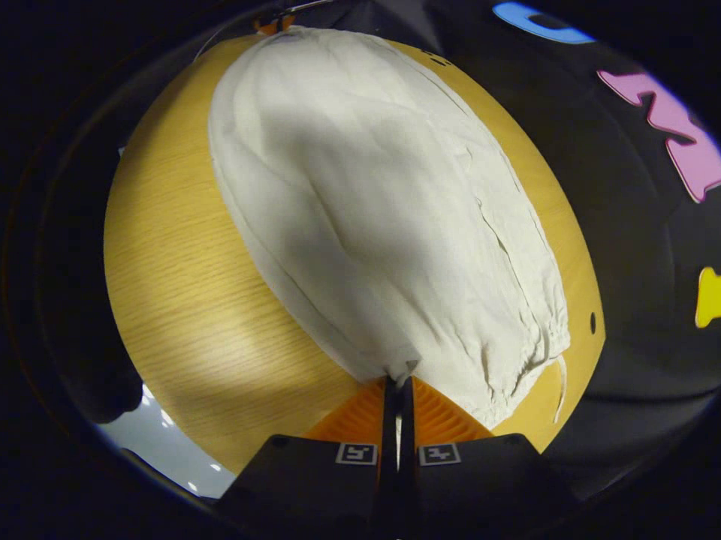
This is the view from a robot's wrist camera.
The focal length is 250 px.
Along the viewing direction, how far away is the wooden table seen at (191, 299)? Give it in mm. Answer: 99 mm.
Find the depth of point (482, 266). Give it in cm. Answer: 17.5 cm.
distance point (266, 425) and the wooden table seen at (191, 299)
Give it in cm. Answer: 8.2 cm.
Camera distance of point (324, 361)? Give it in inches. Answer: 4.7 in.
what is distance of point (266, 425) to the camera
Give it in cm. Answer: 9.5 cm.
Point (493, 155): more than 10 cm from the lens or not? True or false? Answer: True.
